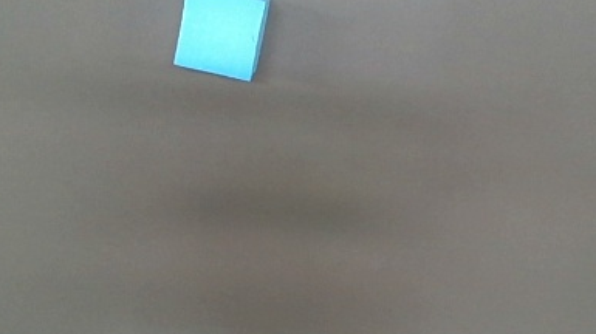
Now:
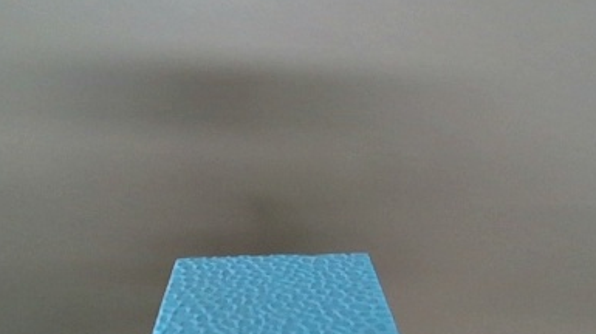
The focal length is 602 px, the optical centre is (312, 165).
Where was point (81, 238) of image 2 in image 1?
[447, 47]
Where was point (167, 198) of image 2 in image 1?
[503, 24]
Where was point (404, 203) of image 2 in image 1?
out of view
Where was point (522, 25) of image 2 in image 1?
out of view
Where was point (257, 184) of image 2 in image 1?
[559, 18]
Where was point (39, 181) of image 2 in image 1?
[429, 8]
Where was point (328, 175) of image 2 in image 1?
out of view
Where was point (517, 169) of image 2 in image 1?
out of view
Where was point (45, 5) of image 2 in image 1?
out of view
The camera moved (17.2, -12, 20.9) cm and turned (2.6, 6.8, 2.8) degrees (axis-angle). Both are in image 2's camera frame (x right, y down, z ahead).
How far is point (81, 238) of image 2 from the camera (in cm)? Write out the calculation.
Match in image 1: (447, 47)
Lens distortion: small
Corrected for the turn = (447, 47) rotated by (-2.6, -6.8, -2.8) degrees = (368, 73)
Parallax in x = 368 - 81 = 287 px
Pixels from centre = 368 - 312 = 56 px
Depth = (focal length * move right - pixels from centre * move ahead) / parallax = (602 * 17.2 - 56 * 20.9) / 287 = (10354.4 - 1170.4) / 287 = 9184 / 287 = 32.0 cm
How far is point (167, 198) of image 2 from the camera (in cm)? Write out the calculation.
Match in image 1: (503, 24)
Lens distortion: small
Corrected for the turn = (503, 24) rotated by (-2.6, -6.8, -2.8) degrees = (419, 49)
Parallax in x = 419 - 167 = 252 px
Pixels from centre = 419 - 312 = 107 px
Depth = (focal length * move right - pixels from centre * move ahead) / parallax = (602 * 17.2 - 107 * 20.9) / 252 = (10354.4 - 2236.3) / 252 = 8118.1 / 252 = 32.2 cm
